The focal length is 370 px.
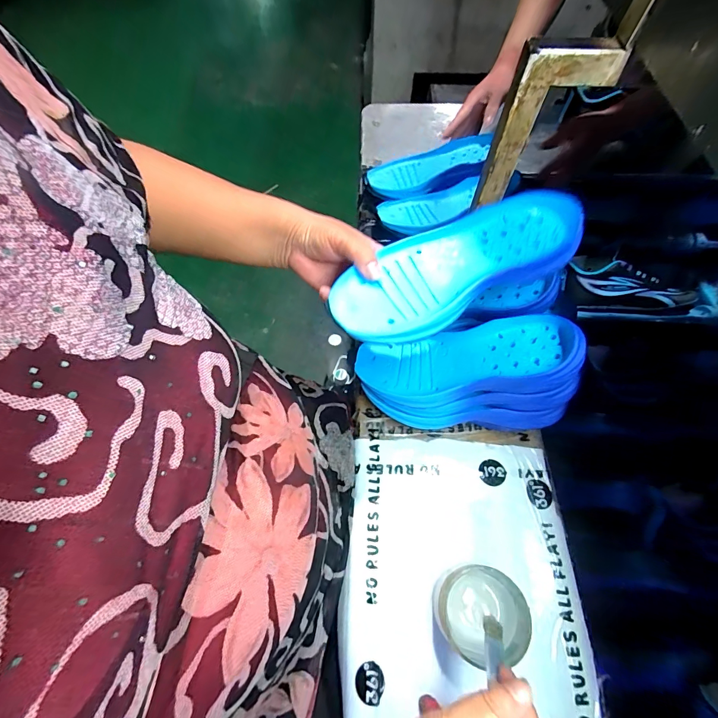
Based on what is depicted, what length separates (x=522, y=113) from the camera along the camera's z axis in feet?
1.072

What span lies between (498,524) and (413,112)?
2.754 feet

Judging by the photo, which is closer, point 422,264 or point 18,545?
point 18,545

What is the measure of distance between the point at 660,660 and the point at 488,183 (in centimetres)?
56.7

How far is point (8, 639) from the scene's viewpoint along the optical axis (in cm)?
13.7

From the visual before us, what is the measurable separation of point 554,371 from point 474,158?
46.4 centimetres

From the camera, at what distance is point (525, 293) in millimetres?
427

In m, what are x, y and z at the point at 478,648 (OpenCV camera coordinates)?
(0.115, 0.278, 0.351)

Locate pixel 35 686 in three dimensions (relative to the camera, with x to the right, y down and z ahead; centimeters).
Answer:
(-12.3, 12.5, 13.9)

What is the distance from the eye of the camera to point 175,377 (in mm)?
207

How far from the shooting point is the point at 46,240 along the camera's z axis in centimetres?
15.4

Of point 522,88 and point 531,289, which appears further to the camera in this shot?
point 531,289

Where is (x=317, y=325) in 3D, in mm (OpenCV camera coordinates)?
(-157, -126, 1372)

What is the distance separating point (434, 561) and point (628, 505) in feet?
0.933

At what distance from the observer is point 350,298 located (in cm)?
32.0

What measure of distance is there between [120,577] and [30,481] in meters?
0.059

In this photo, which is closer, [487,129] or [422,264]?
[422,264]

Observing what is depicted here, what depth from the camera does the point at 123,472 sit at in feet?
0.562

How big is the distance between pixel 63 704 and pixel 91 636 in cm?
2.2

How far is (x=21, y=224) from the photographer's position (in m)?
0.150

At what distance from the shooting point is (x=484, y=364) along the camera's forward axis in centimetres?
39.9

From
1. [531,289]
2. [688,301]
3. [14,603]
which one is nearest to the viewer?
[14,603]

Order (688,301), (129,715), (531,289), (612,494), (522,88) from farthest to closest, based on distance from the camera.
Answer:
(688,301) → (612,494) → (531,289) → (522,88) → (129,715)
